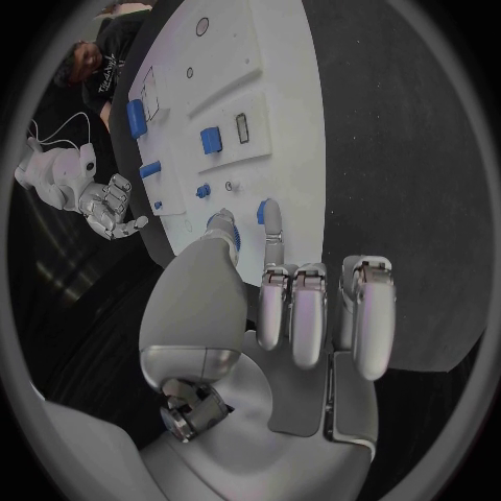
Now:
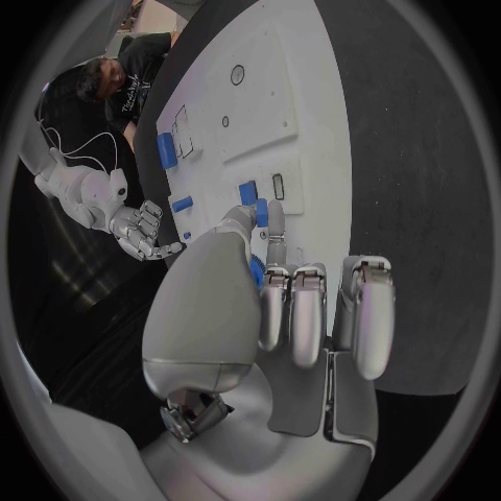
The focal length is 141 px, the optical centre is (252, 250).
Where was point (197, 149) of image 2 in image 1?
[164, 109]
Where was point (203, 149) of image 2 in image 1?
[169, 108]
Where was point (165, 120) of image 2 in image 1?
[136, 89]
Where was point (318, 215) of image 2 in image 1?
[288, 155]
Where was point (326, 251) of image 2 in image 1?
[299, 196]
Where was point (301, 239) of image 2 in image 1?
[270, 186]
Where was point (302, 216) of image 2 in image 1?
[270, 158]
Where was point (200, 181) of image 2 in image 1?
[168, 142]
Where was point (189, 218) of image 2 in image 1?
[159, 186]
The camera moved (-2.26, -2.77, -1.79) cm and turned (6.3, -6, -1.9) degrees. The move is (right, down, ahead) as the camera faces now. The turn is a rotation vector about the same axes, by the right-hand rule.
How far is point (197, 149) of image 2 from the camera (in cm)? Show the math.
Match in image 1: (164, 109)
Lens distortion: too large to triangulate
Depth ≈ 19.4 cm
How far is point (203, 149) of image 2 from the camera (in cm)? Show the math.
Match in image 1: (169, 108)
Lens distortion: too large to triangulate
Depth ≈ 20.1 cm
